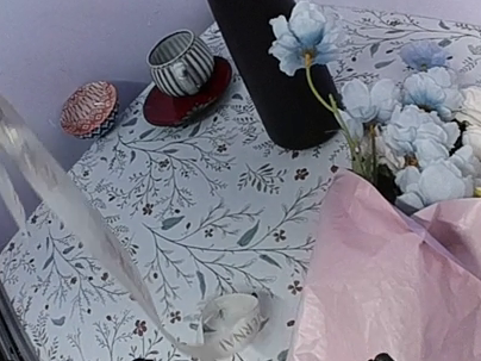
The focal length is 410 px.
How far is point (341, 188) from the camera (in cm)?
32.5
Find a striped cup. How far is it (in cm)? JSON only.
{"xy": [182, 61], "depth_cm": 56.2}
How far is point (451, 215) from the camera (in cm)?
24.7
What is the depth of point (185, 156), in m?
0.555
